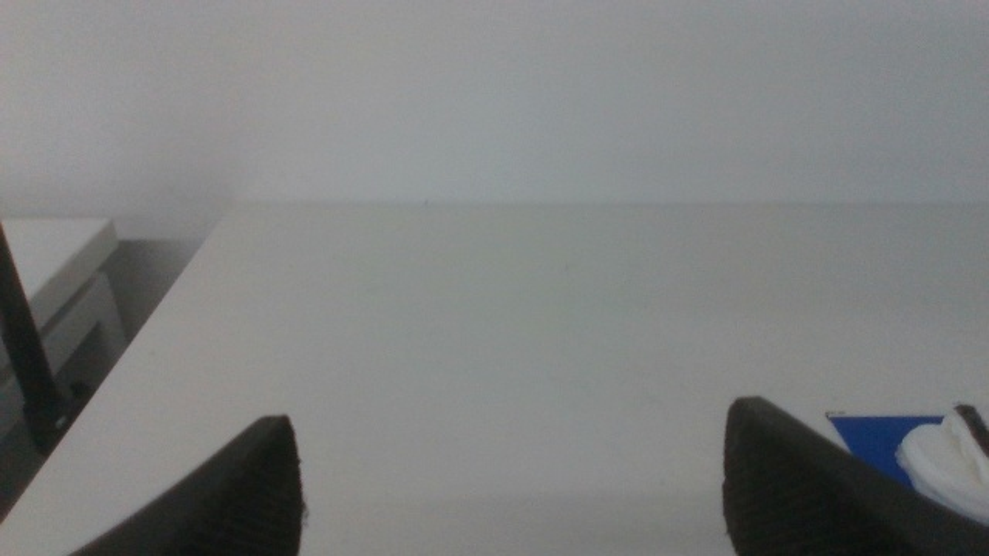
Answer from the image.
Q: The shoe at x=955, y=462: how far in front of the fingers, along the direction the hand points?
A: 18.5cm
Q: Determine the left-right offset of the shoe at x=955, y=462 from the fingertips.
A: Right: 22.0cm
